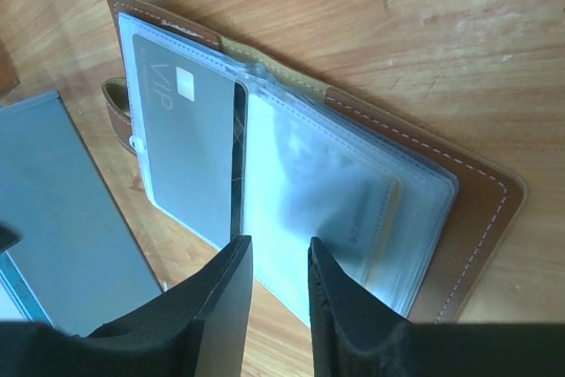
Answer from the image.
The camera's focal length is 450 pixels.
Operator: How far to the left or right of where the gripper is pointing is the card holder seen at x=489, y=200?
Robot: right by 52 millimetres
